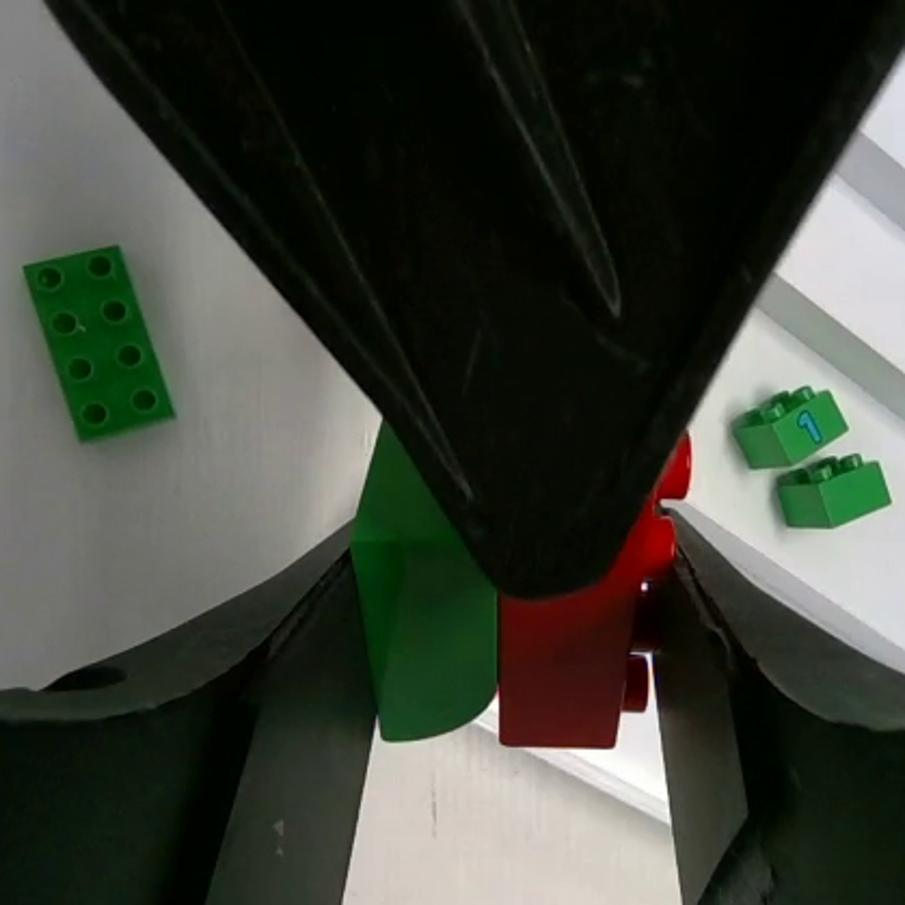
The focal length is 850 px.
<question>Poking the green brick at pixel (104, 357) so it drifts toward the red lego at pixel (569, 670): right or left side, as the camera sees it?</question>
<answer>left</answer>
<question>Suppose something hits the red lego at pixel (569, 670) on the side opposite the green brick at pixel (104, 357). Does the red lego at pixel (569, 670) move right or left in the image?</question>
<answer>left</answer>
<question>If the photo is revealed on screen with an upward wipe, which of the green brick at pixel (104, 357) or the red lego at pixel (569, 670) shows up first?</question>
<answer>the red lego</answer>
